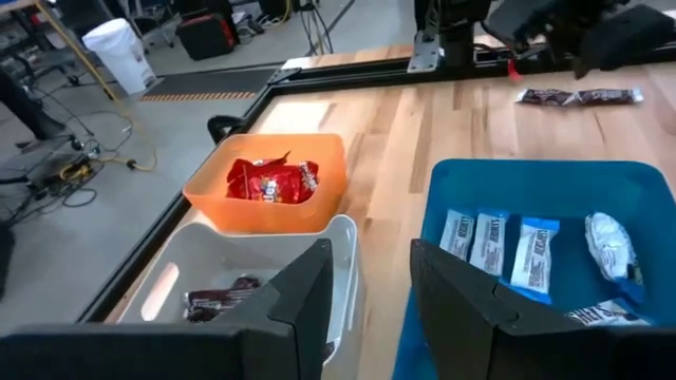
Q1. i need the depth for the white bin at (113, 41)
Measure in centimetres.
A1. Depth: 327.3 cm.

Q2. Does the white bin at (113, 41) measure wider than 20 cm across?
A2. yep

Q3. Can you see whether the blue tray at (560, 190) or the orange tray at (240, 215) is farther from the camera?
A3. The orange tray is the farther one.

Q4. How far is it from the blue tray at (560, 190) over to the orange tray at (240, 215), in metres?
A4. Close to 0.339 m.

